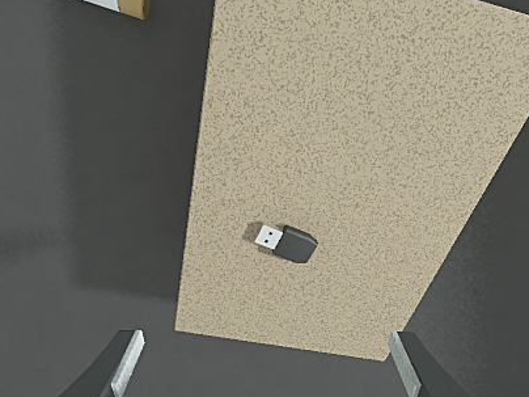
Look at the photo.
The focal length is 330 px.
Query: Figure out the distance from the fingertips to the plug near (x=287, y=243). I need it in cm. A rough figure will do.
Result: About 7 cm.
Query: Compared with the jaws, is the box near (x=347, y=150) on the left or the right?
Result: Should be right.
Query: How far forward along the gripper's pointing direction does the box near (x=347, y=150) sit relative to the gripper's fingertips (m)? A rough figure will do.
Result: 0.07 m forward.
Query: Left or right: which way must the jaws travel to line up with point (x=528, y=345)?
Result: Point (x=528, y=345)? right.
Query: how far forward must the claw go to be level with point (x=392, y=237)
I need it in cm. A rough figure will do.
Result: I'd say 7 cm.
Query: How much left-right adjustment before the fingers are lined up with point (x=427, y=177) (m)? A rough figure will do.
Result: 0.08 m right or so.
